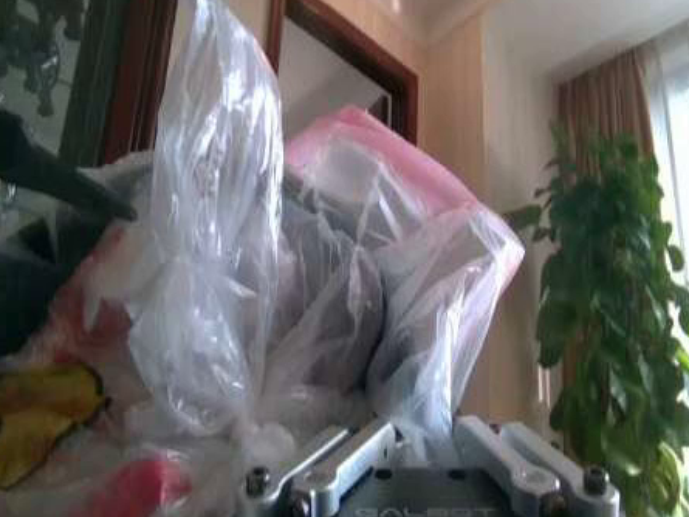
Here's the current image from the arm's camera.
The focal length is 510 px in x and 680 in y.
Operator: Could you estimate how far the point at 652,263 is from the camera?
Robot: 197.3 centimeters.
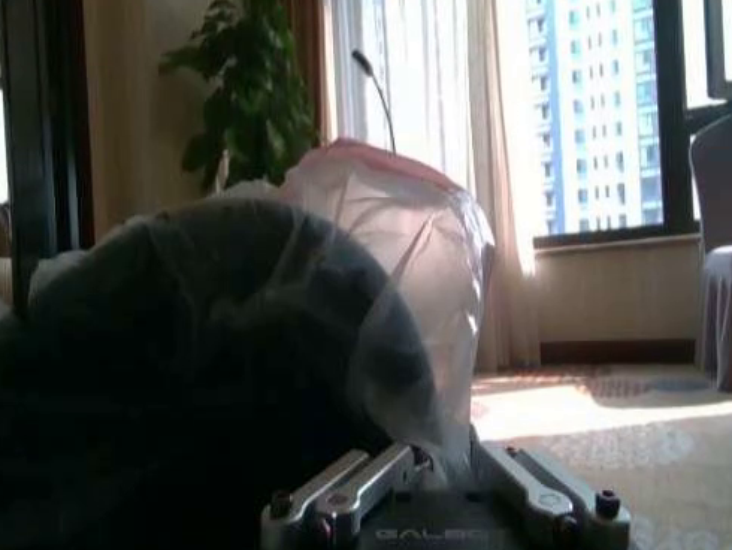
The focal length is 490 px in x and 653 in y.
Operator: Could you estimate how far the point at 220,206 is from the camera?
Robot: 22.0 centimeters.
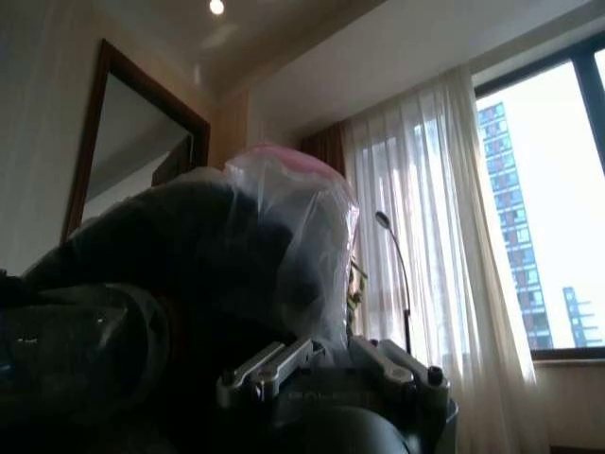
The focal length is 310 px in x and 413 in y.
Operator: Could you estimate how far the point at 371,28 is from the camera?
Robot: 227.7 centimeters.
